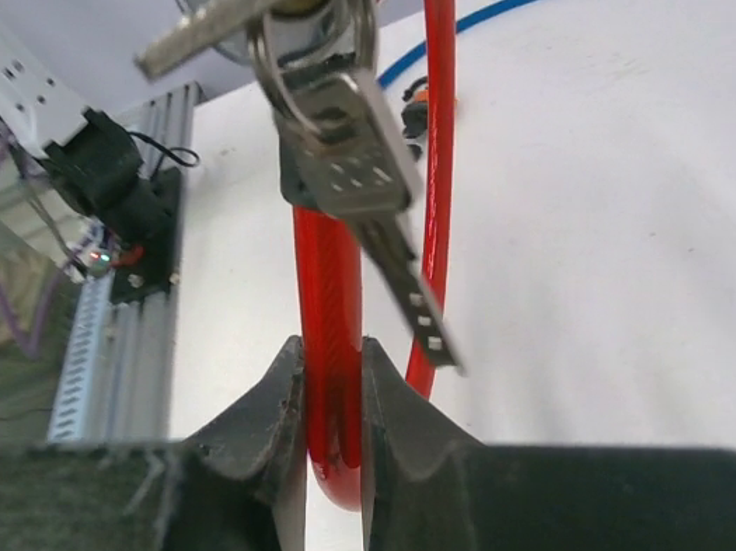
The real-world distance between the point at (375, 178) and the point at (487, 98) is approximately 50.5cm.
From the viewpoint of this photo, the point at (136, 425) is 44.3cm away.
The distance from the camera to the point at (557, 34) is 59.0cm.
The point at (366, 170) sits 9.4cm from the camera.
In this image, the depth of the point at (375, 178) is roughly 9.4cm.
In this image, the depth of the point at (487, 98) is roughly 55.8cm.
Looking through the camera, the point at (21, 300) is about 90.6cm away.
